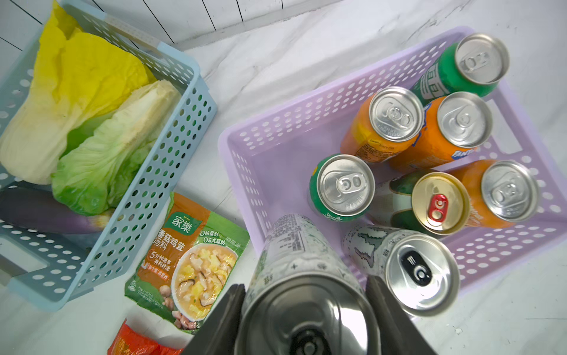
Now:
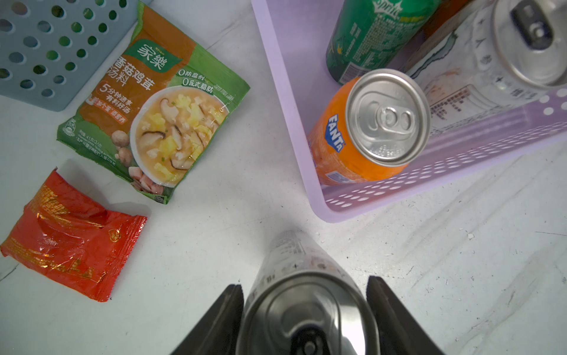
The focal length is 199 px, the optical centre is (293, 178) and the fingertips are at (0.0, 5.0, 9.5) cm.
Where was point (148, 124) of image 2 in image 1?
[182, 276]
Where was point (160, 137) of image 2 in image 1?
[191, 283]
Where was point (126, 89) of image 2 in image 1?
[166, 252]
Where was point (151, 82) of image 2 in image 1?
[183, 244]
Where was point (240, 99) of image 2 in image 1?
[245, 245]
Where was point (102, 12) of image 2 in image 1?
[149, 208]
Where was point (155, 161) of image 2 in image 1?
[189, 303]
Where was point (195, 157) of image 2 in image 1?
[217, 294]
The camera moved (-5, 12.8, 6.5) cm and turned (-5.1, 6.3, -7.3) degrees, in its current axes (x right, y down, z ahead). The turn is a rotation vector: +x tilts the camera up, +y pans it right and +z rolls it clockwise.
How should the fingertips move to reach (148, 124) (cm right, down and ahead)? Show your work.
In image 1: (182, 276)
Lens distortion: small, but non-square pixels can throw off triangulation
Estimated depth ~ 19.5 cm
Right of the camera ~ -14.3 cm
Down from the camera ~ -4.9 cm
Offset = (right, down, depth) - fingertips = (-14.3, -4.9, 19.5) - (0.0, 5.0, 9.5) = (-14.3, -9.9, 10.0) cm
Would the fingertips close on that exact spot? no
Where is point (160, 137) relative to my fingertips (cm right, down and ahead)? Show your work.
In image 1: (191, 283)
Lens distortion: small, but non-square pixels can throw off triangulation
Estimated depth ~ 19.7 cm
Right of the camera ~ -13.2 cm
Down from the camera ~ -3.8 cm
Offset = (right, down, depth) - fingertips = (-13.2, -3.8, 19.7) - (0.0, 5.0, 9.5) = (-13.2, -8.8, 10.2) cm
Would the fingertips close on that exact spot? no
